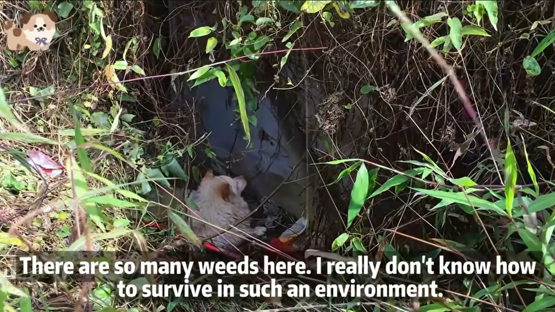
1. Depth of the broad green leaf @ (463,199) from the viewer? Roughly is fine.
Roughly 1.5 m
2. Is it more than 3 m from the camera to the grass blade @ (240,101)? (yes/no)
No
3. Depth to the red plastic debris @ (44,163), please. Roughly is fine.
Roughly 1.8 m
